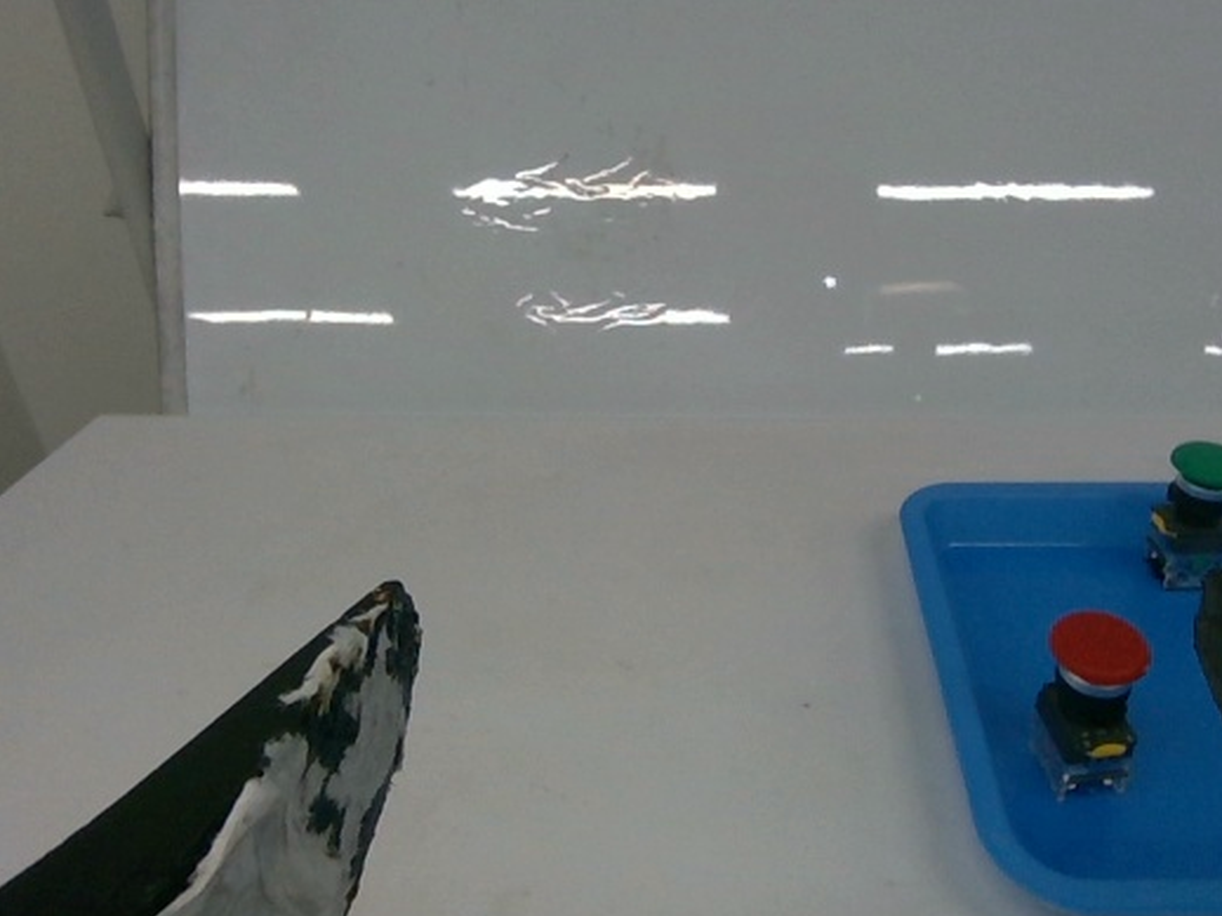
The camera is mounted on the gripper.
Is the horizontal gap from the green button at (1213, 467) to the left edge bigger than half the image width?
yes
If pixels are streamed from the bottom row upward, does the green button at (1213, 467) arrive after the red cap at (1098, 646)?
yes
After applying np.flipud to the image, which would appear higher, the red cap at (1098, 646) or the green button at (1213, 467)?
the red cap
Which side of the tray at (1008, 556) would you tap to send it toward the middle of the picture, left or right?
right
If you pull the red cap at (1098, 646) toward the centre of the photo, on which side of it are you, left or right?
left
